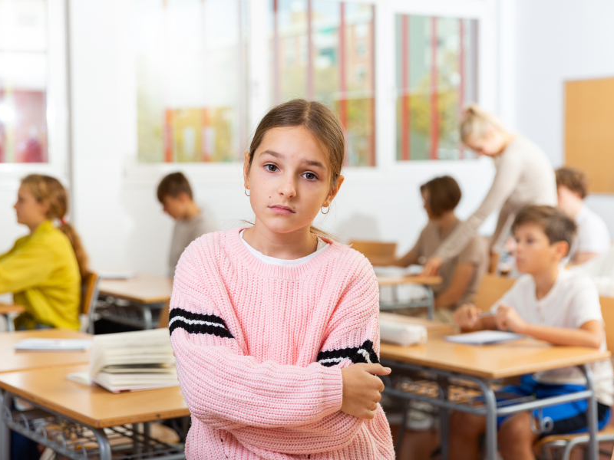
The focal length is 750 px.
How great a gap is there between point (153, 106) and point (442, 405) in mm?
3553

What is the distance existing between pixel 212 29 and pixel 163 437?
369 centimetres

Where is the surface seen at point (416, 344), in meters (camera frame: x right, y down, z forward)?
(0.36, 0.38, 2.51)

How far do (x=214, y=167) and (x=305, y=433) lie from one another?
4357mm

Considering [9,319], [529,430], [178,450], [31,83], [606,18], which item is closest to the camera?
[178,450]

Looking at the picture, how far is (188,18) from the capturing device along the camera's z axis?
5304mm

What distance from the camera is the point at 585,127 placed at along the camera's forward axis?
6.17 metres

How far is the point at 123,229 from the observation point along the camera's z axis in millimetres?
5168

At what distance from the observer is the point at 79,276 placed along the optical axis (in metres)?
3.48

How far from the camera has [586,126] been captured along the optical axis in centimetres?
615

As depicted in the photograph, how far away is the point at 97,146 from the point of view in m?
5.05

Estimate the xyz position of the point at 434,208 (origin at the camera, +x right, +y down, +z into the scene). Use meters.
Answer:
(0.74, -0.12, 4.41)

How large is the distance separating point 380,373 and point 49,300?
2.47 metres

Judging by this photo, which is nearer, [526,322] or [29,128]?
[526,322]

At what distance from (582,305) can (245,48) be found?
3675 mm

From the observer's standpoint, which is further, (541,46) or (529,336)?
(541,46)

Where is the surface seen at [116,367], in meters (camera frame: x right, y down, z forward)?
(-0.48, 0.34, 1.88)

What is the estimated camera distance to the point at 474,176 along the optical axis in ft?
21.4

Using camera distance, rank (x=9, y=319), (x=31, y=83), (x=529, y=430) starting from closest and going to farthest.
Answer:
1. (x=529, y=430)
2. (x=9, y=319)
3. (x=31, y=83)

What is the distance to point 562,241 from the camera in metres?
2.71

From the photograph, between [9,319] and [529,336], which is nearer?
[529,336]

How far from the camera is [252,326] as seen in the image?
4.16 ft

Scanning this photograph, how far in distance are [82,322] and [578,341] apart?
10.9 ft
